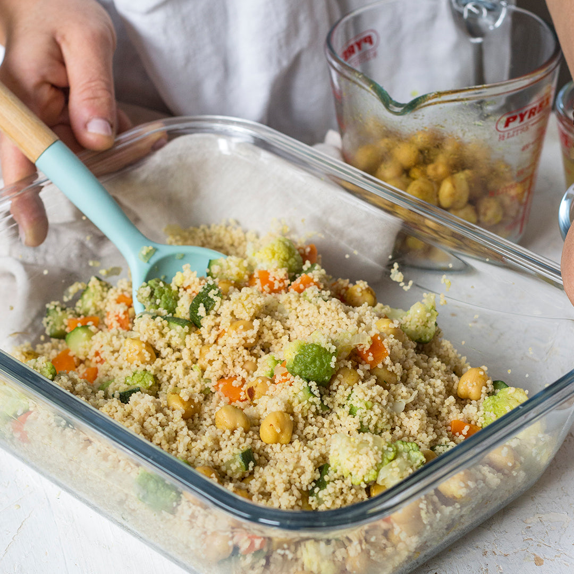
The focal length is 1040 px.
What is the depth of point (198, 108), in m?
0.512
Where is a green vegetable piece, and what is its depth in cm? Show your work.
Pixel: (279, 256)
Edge pixels: (255, 252), (302, 259)
Size in pixels = √((302 - 255)² + (259 - 252)²) = 48 px
Actual size ≈ 1.9 cm
Depth = focal length · actual size / size in pixels = 1040 · 1.9 / 48 = 41.2 cm
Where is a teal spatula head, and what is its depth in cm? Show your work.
Pixel: (118, 222)
Edge pixels: (41, 155), (204, 273)
Size in pixels = √((204 - 41)² + (273 - 155)²) = 201 px
Actual size ≈ 8.1 cm
Depth = focal length · actual size / size in pixels = 1040 · 8.1 / 201 = 41.9 cm
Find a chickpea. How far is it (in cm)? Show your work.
Pixel: (454, 191)
Edge pixels: (446, 209), (462, 172)
Size in pixels = √((462 - 446)² + (209 - 172)²) = 40 px
Actual size ≈ 1.6 cm
Depth = focal length · actual size / size in pixels = 1040 · 1.6 / 40 = 41.6 cm
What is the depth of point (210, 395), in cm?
36.8
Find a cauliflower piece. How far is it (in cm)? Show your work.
Pixel: (359, 456)
Edge pixels: (329, 454), (393, 457)
Size in pixels = √((393 - 329)² + (457 - 454)²) = 64 px
Actual size ≈ 2.0 cm
Depth = focal length · actual size / size in pixels = 1040 · 2.0 / 64 = 32.5 cm
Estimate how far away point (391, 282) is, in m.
0.415
